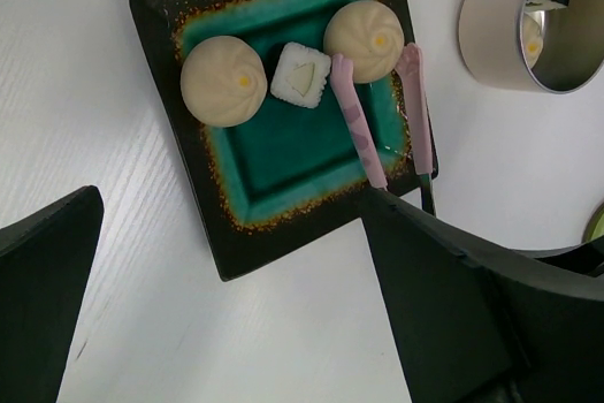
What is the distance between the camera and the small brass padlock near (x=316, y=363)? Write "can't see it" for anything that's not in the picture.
can't see it
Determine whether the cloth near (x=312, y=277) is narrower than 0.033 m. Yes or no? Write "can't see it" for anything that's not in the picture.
can't see it
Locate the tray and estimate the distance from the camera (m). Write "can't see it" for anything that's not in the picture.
(x=241, y=258), 0.324 m
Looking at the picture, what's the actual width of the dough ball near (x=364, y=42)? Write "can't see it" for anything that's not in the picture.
The dough ball near (x=364, y=42) is approximately 0.055 m in width.
